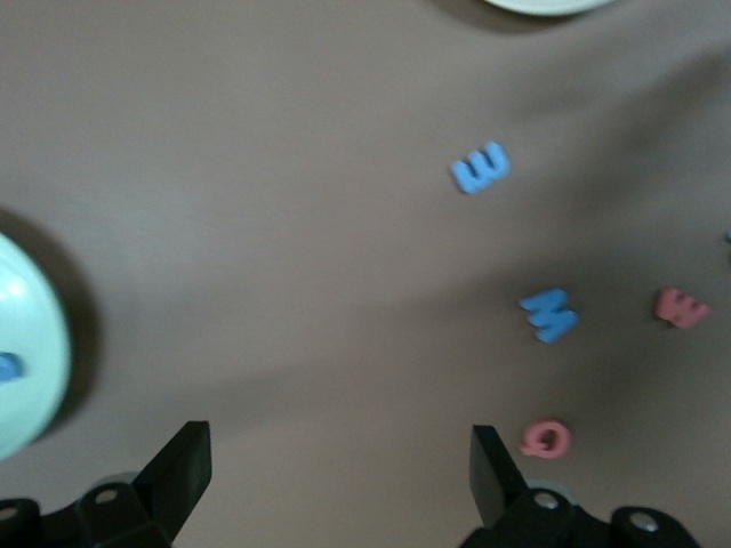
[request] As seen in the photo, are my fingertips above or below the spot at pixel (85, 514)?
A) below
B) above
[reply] B
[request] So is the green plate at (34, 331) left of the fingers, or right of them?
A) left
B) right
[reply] A
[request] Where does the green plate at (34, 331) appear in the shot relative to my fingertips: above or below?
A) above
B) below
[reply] A
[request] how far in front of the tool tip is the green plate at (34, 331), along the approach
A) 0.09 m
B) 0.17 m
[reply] B
